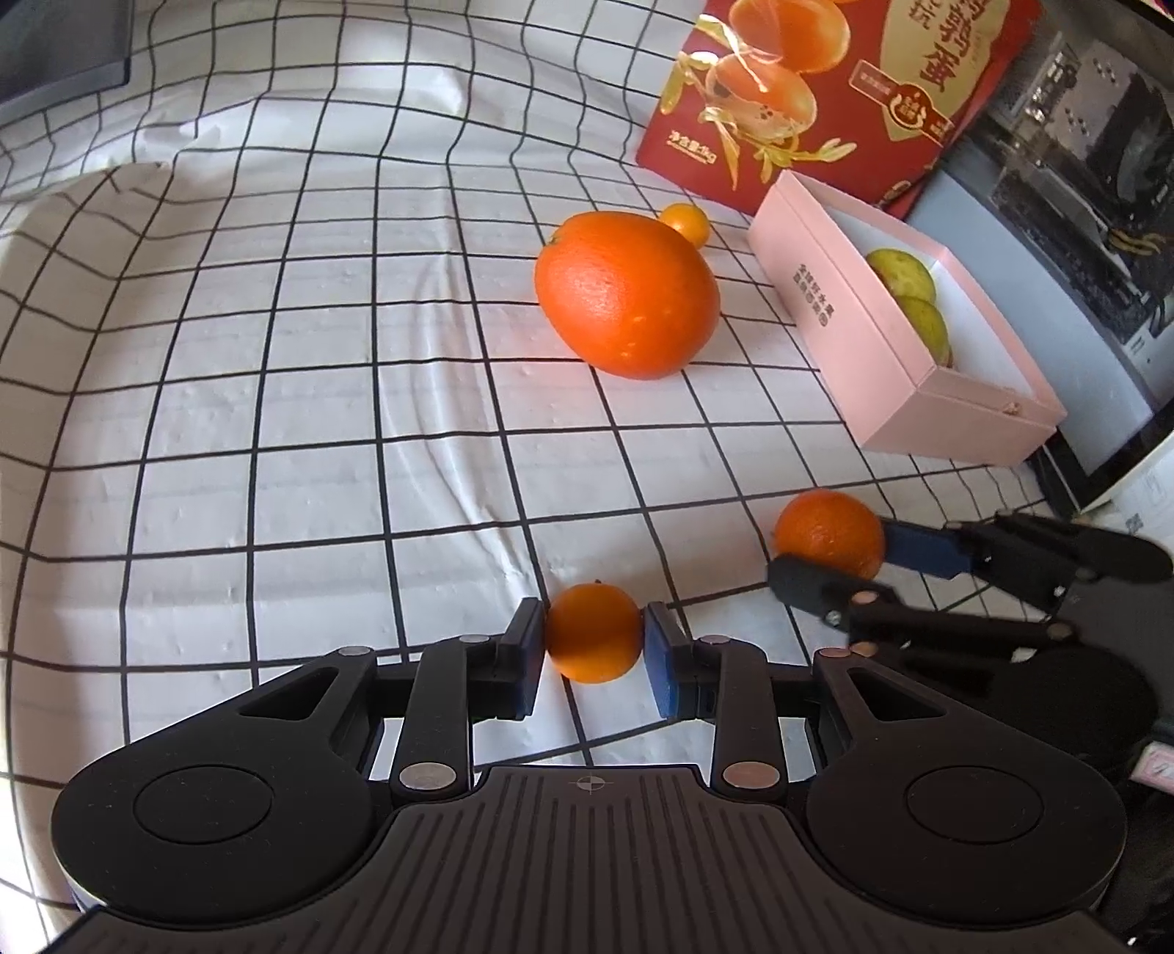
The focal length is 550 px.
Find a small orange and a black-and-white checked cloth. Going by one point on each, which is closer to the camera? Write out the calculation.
Small orange: pixel (593, 643), depth ~ 14.0 cm
Black-and-white checked cloth: pixel (257, 366), depth ~ 19.3 cm
Compare the depths: 14.0 < 19.3
Closer: small orange
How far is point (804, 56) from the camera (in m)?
0.289
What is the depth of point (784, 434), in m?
0.263
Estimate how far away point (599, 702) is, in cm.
16.4
